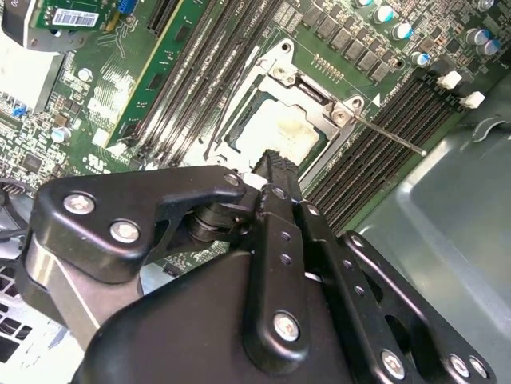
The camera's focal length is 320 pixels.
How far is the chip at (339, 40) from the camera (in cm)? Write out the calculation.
Actual size ≈ 1.0 cm
Edge pixels: (335, 48), (346, 32)
Size in pixels = √((346 - 335)² + (48 - 32)²) = 19 px
Depth = focal length · actual size / size in pixels = 320 · 1.0 / 19 = 16.8 cm
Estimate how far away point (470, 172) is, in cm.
18.2
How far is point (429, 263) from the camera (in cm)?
16.9
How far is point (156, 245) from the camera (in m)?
0.092
